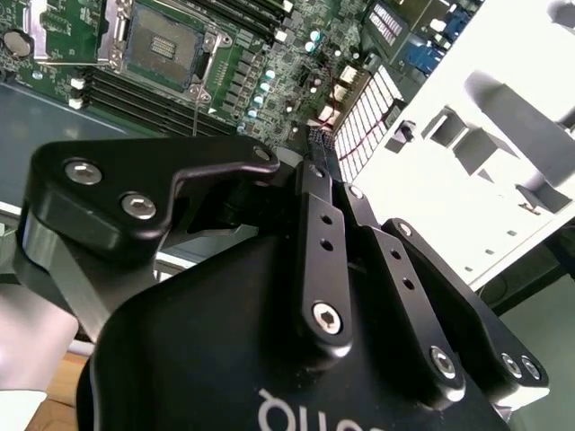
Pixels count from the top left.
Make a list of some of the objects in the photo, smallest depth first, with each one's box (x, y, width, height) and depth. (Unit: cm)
- metal CPU socket: [125, 4, 79, 88], 30.5 cm
- green circuit board: [0, 0, 367, 146], 32.5 cm
- black memory slot: [92, 69, 143, 67], 34.1 cm
- white metal panel: [354, 0, 221, 290], 46.1 cm

